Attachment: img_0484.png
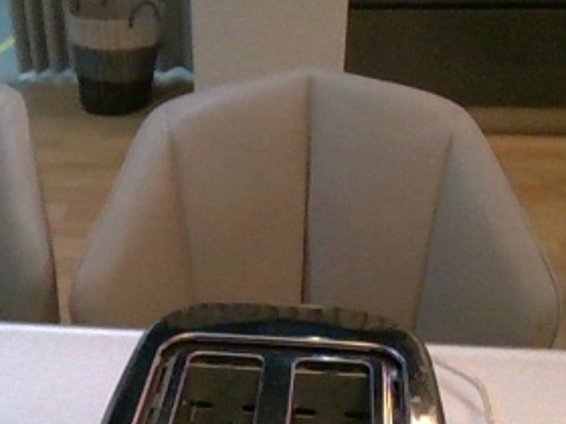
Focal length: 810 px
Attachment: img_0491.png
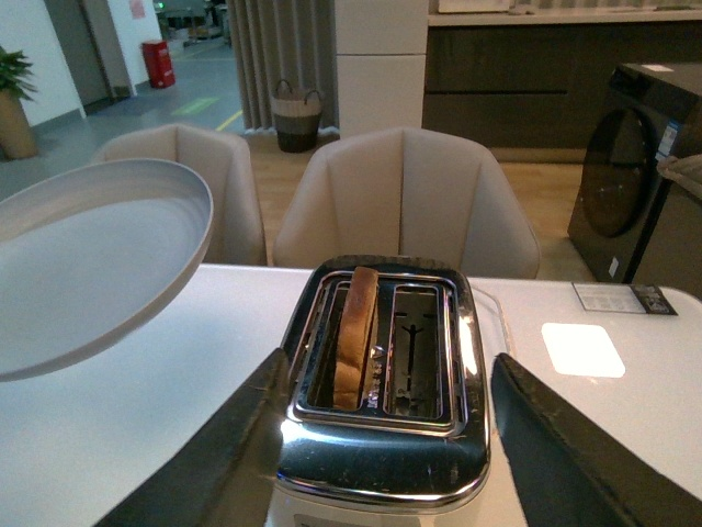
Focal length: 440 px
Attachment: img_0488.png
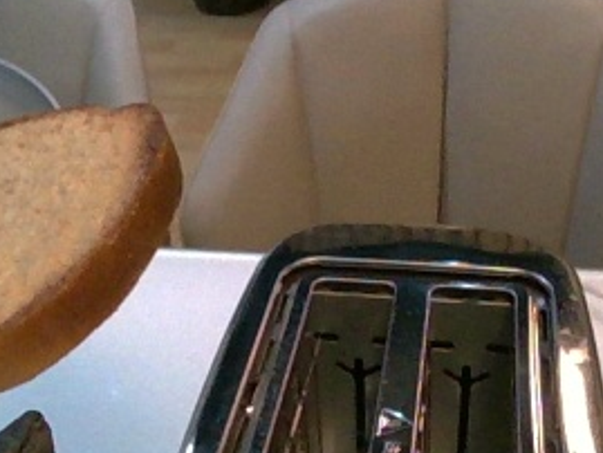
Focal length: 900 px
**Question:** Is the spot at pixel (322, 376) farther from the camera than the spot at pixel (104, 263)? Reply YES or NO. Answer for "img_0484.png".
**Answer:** NO

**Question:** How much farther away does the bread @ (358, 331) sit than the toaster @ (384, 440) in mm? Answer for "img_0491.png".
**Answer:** Something like 41 mm.

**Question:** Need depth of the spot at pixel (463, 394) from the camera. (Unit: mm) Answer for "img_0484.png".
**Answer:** Maybe 679 mm.

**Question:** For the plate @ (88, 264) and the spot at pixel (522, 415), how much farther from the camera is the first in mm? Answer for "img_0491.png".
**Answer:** It's 241 mm deeper.

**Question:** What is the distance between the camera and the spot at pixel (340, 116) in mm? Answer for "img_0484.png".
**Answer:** Estimated at 908 mm.

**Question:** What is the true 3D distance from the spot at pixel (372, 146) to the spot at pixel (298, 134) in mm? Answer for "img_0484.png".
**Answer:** About 83 mm apart.

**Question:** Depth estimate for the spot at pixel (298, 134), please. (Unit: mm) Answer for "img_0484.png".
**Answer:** It's 912 mm away.

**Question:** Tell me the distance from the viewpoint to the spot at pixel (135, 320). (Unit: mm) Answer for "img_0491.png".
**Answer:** Estimated at 237 mm.

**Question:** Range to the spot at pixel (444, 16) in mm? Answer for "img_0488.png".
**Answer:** Around 885 mm.

